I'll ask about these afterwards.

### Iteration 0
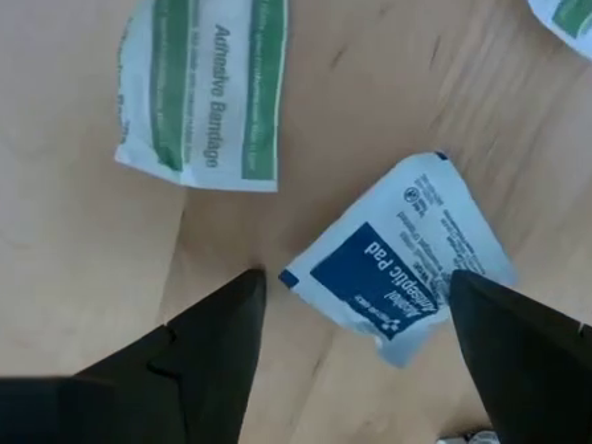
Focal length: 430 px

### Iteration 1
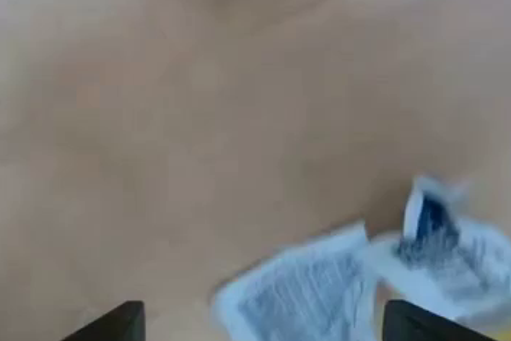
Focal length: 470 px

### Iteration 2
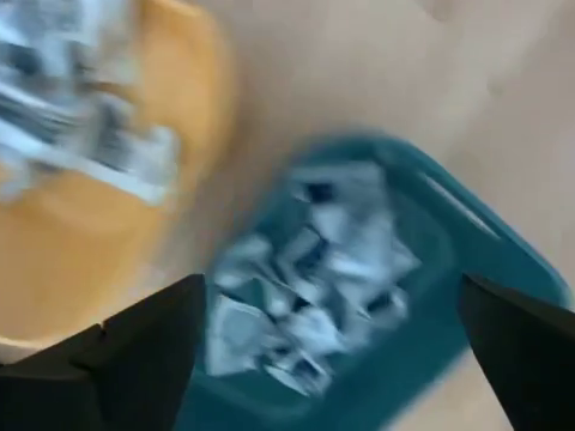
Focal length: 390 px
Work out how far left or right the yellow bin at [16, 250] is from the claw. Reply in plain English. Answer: Roughly 13.7 centimetres to the left.
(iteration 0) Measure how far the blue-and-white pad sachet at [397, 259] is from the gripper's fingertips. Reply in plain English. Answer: The gap is 1.9 centimetres.
